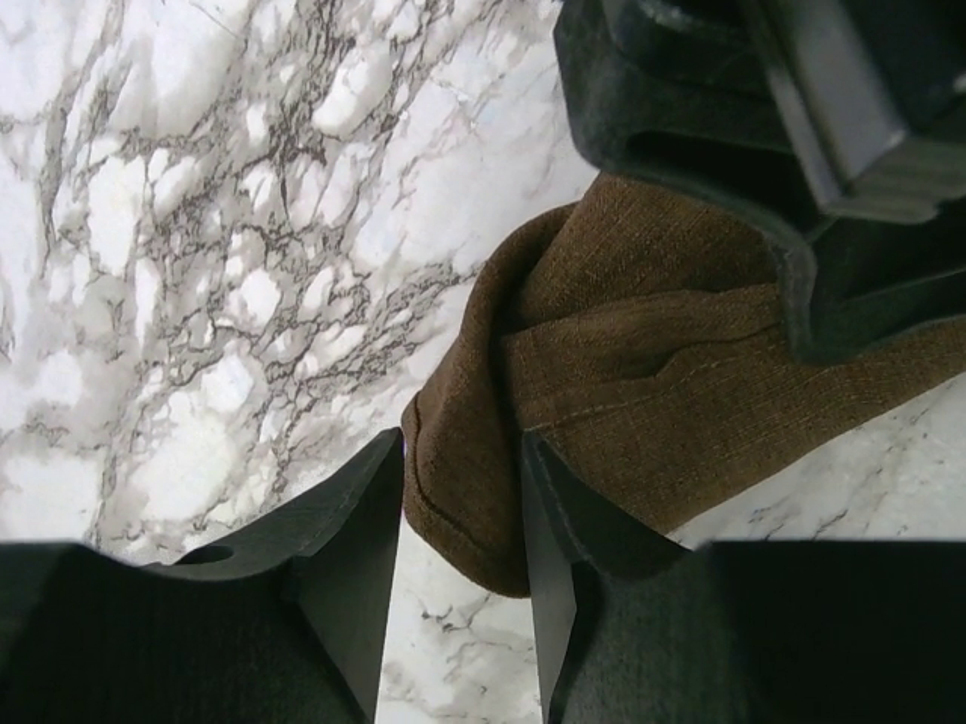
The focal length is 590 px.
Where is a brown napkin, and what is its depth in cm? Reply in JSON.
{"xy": [622, 335], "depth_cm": 15.6}
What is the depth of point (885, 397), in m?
0.144
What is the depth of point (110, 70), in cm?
26.6
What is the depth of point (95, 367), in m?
0.300
